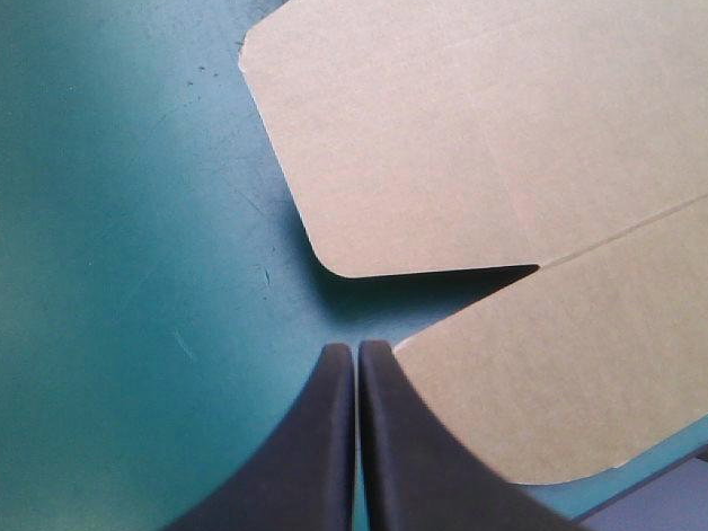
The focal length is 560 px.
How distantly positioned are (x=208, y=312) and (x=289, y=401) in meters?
0.065

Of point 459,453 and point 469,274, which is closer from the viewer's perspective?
point 459,453

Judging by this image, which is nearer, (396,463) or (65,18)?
(396,463)

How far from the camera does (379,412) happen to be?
0.089 m

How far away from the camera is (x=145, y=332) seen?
296 millimetres

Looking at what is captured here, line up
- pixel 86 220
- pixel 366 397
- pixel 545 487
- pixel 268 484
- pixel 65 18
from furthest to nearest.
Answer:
pixel 65 18 → pixel 86 220 → pixel 545 487 → pixel 366 397 → pixel 268 484

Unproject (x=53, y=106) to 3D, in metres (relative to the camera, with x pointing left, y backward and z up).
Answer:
(0.186, -0.343, 0.099)

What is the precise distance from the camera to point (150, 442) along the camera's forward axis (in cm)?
27.8

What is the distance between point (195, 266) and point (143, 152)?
8.2cm

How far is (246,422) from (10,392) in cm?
11.9

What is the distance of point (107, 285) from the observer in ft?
0.999

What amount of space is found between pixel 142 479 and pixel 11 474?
0.204 ft

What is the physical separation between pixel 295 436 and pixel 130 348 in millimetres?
238

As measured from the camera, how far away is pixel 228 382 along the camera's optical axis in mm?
289

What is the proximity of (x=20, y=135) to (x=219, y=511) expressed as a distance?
346 millimetres

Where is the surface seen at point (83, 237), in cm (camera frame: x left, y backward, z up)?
(15.1, -31.4, 1.6)

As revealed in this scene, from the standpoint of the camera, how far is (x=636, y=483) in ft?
0.923

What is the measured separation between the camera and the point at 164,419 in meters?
0.282

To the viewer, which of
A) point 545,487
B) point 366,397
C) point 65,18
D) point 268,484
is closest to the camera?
point 268,484

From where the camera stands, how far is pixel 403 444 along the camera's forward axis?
0.079 metres

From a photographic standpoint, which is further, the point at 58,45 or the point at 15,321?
the point at 58,45

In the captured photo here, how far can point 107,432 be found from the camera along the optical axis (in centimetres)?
27.9

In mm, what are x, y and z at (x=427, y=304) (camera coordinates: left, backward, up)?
(-40, -305, -21)
